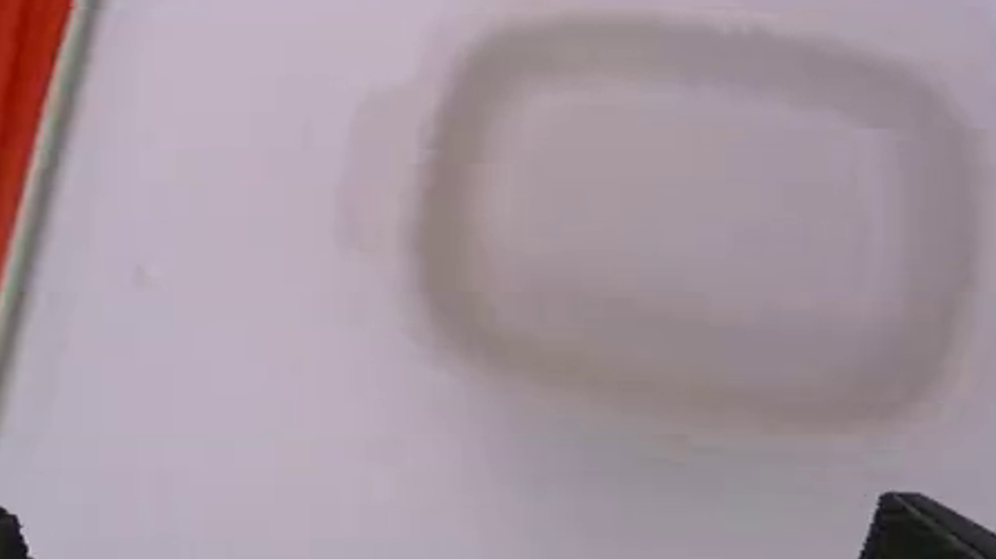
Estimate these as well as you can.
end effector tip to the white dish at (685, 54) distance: 0.264m
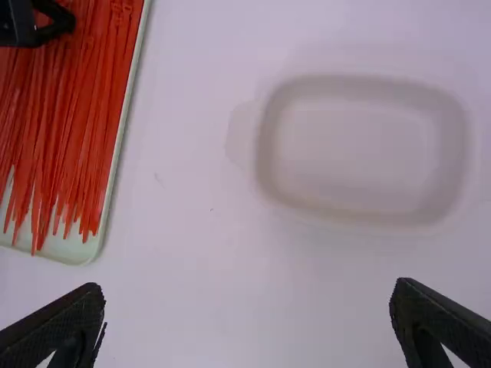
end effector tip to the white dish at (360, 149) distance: 0.249m
